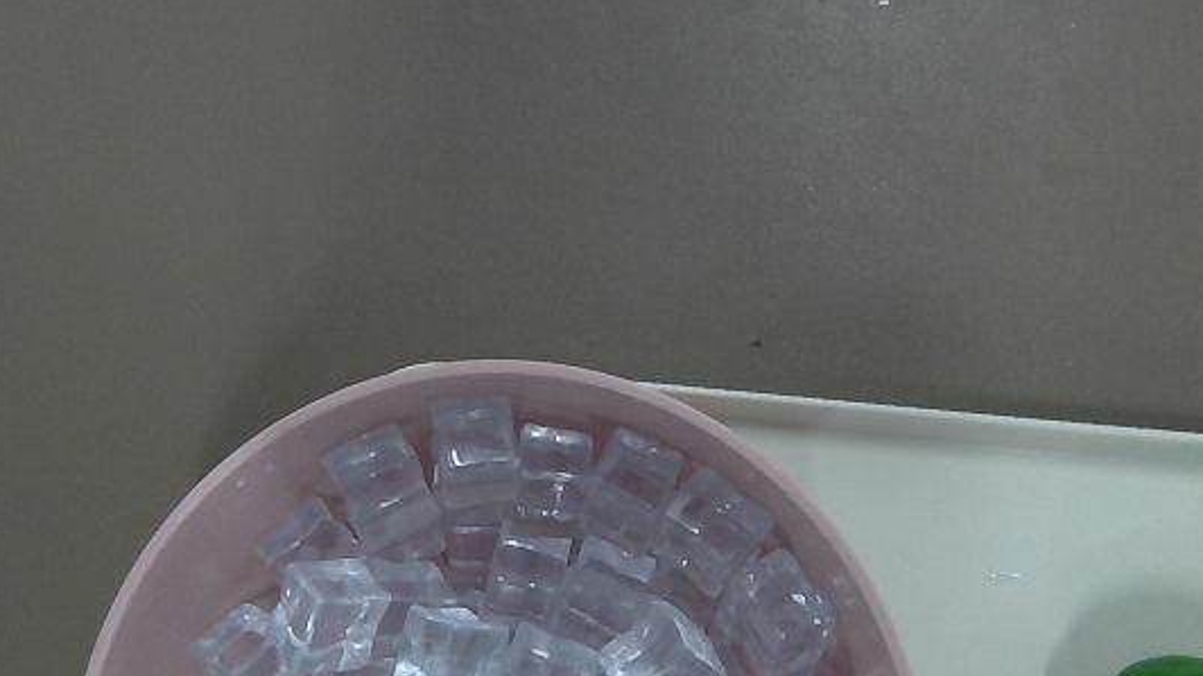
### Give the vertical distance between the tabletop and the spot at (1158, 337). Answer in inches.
0.0 in.

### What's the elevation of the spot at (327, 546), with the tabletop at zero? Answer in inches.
2.2 in.

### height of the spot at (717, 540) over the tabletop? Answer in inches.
2.8 in.

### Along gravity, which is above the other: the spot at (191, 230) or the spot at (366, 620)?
The spot at (366, 620).

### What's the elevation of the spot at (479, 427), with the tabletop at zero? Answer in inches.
3.2 in.

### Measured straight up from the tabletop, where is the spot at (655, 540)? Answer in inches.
2.5 in.

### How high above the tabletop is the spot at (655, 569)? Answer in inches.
2.4 in.

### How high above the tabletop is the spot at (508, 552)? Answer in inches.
2.2 in.

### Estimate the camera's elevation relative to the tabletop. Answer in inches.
13.5 in.

